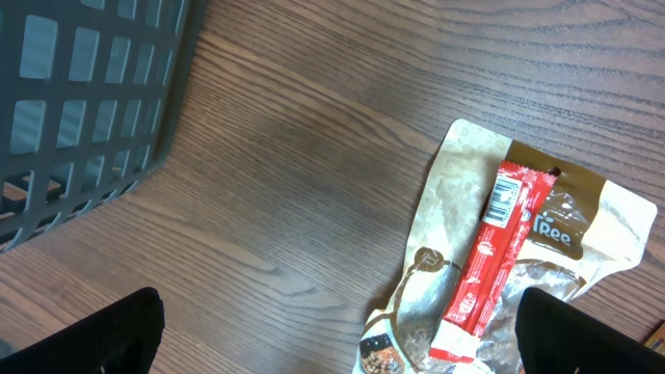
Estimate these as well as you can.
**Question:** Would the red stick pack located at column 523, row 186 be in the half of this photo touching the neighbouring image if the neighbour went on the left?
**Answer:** no

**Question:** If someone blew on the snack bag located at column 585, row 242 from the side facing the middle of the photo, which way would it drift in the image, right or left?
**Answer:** right

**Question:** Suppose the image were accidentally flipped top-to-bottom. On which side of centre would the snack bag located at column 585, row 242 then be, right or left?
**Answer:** right

